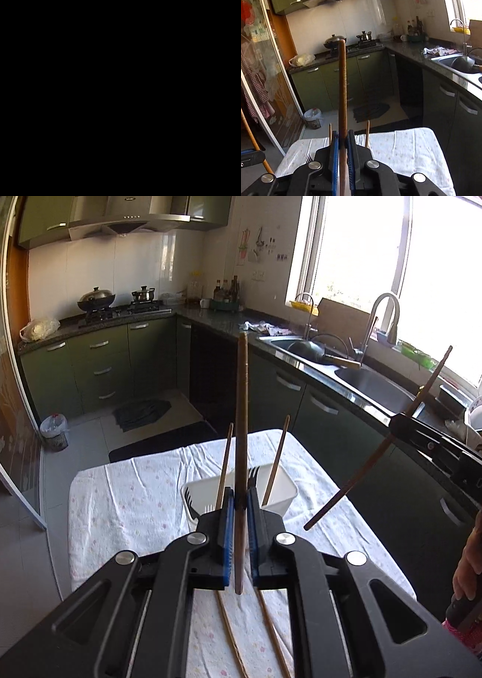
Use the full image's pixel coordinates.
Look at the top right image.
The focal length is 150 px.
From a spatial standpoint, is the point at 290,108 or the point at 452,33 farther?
the point at 290,108

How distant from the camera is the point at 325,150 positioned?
0.095m

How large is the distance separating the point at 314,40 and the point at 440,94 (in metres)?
1.934

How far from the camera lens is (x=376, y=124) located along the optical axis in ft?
5.669

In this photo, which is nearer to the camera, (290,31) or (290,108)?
(290,108)

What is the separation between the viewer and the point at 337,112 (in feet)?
6.836

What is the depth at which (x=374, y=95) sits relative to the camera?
6.679ft

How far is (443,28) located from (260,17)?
6.448 feet

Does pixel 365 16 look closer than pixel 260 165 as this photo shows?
No

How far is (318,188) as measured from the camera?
0.065 meters

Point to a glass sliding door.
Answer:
[251, 60]

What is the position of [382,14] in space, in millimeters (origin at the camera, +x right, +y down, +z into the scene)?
(363, -1280, 2061)

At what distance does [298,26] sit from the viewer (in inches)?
77.82

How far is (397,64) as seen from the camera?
4.947ft

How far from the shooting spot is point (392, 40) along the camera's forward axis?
6.933 ft

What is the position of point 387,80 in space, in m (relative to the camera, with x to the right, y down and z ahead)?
(0.340, -0.228, 1.949)

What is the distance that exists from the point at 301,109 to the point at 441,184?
1967 millimetres

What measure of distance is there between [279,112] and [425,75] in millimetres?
1361
